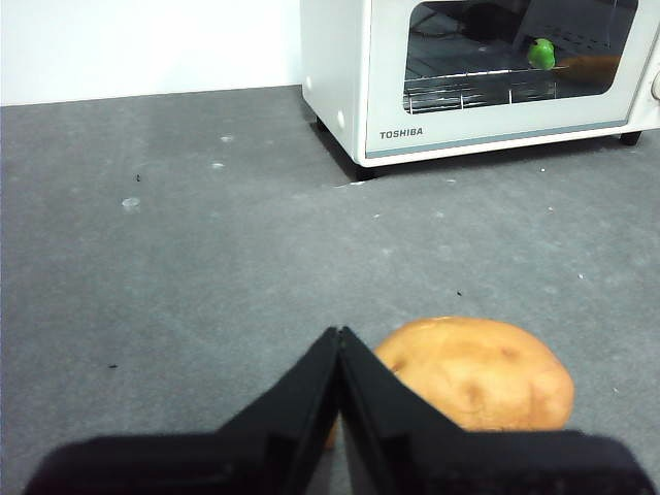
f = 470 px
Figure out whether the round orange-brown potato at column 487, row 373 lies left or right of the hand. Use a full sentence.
From the hand's current position, the round orange-brown potato at column 487, row 373 is to the right.
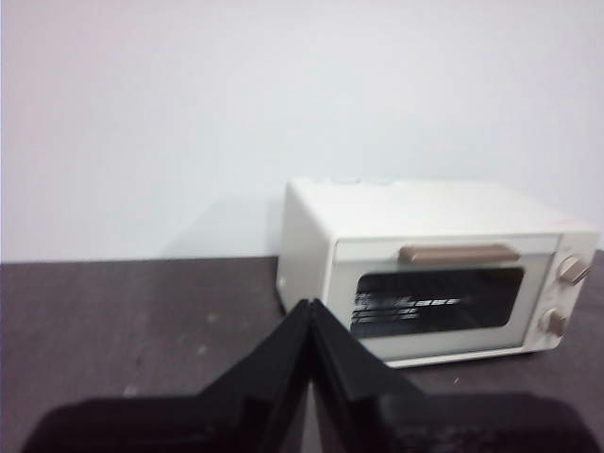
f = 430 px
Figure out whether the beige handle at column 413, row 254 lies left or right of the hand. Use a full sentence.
From the hand's current position, the beige handle at column 413, row 254 is to the right.
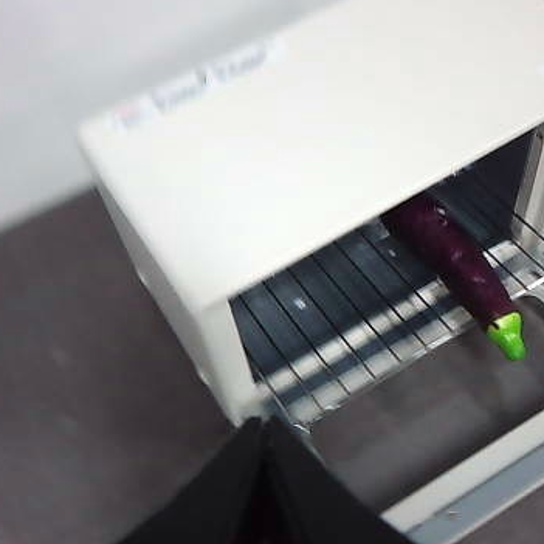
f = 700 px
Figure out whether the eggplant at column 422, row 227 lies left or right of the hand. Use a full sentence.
From the hand's current position, the eggplant at column 422, row 227 is to the right.
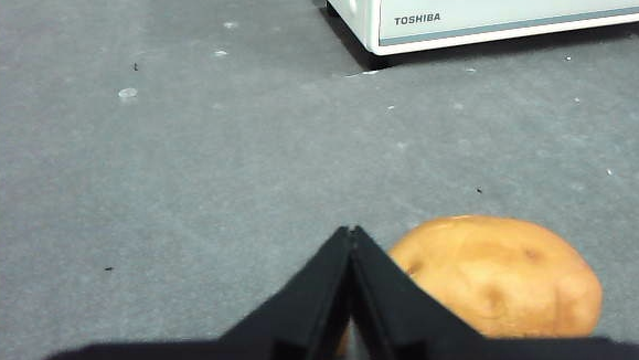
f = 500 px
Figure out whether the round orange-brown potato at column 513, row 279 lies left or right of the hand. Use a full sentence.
From the hand's current position, the round orange-brown potato at column 513, row 279 is to the right.
